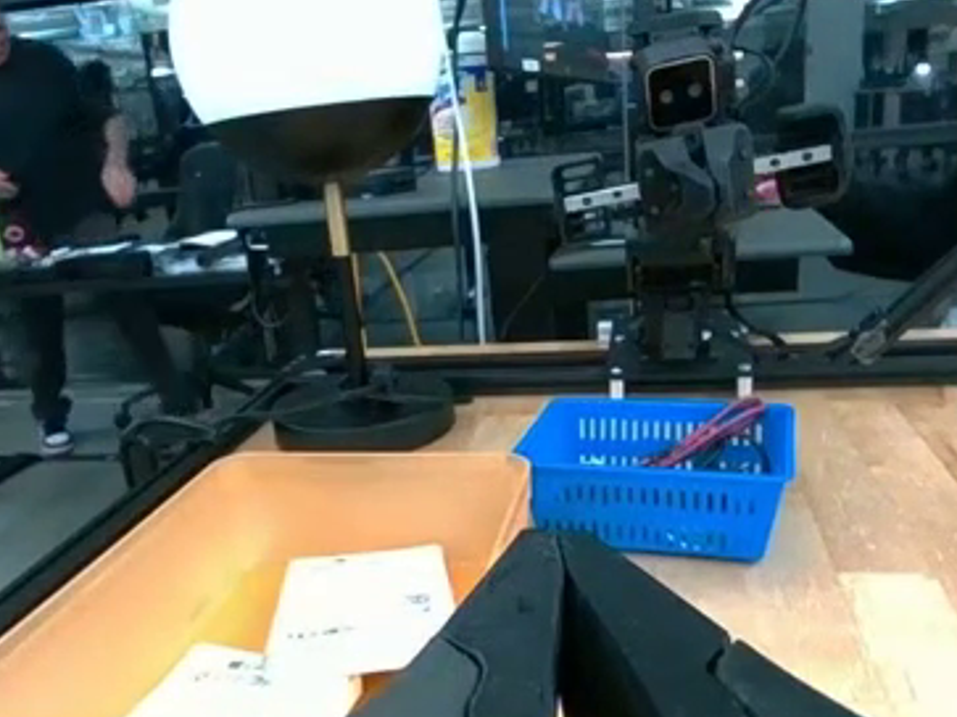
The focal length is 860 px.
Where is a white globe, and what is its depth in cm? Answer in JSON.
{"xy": [304, 17], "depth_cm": 56.7}
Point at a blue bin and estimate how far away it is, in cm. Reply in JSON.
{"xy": [678, 510], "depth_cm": 46.2}
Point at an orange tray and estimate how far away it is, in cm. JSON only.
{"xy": [180, 586], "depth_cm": 45.0}
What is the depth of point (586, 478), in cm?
47.1
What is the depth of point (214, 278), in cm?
206.6
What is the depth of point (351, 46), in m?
0.58
